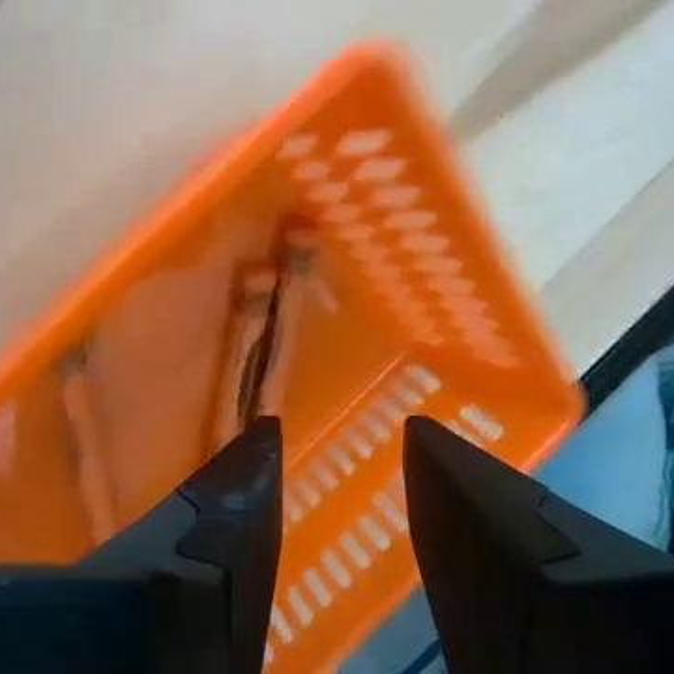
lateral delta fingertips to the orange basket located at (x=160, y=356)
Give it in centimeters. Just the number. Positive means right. -4.7
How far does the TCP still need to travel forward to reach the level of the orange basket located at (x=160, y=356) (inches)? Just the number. 2.3
